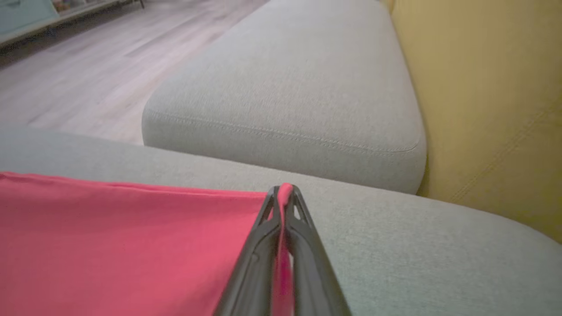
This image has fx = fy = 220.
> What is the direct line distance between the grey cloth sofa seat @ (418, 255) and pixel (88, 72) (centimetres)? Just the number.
178.1
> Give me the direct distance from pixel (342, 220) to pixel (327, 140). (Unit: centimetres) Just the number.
16.7
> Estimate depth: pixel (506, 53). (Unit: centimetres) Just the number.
24.9
